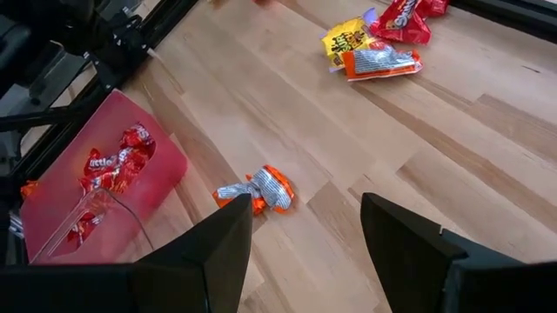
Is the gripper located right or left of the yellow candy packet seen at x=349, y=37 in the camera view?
left

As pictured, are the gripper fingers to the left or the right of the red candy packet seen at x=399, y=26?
left

